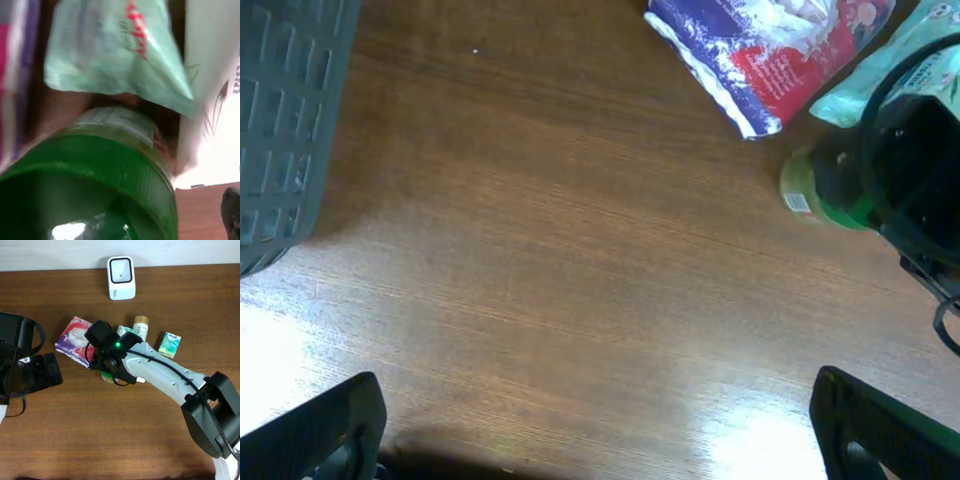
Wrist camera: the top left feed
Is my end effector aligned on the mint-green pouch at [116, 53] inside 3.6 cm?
No

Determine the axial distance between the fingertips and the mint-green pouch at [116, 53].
Around 1.7 cm

